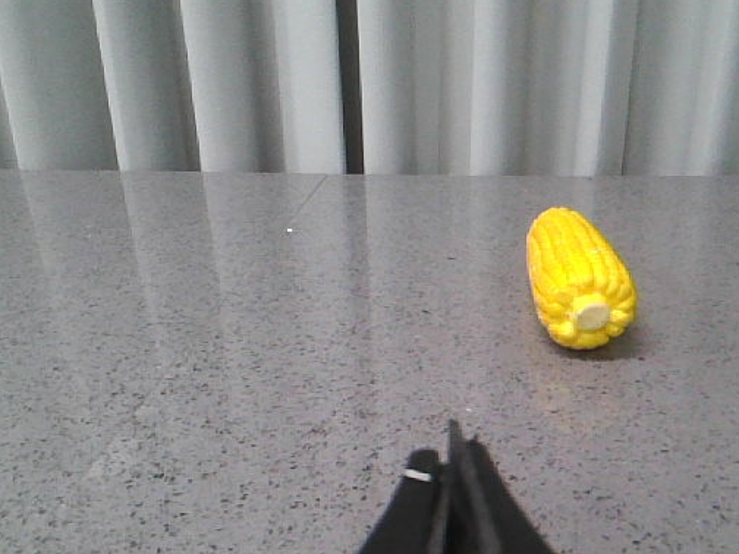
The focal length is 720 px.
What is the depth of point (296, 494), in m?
0.268
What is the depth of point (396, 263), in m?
0.500
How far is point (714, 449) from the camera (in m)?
0.294
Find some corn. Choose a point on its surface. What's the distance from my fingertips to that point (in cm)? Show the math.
Where the fingertips would meet: pixel (456, 502), depth ≈ 11.7 cm
Corn: pixel (581, 283), depth ≈ 35.4 cm
Ahead = object depth - fingertip depth = 35.4 - 11.7 = 23.7 cm
Right of the fingertips ≈ 6.7 cm
Down from the fingertips ≈ -4.2 cm
Distance = sqrt(ahead^2 + right^2 + down^2) = sqrt(23.7^2 + 6.7^2 + (-4.2)^2) = 25.0 cm
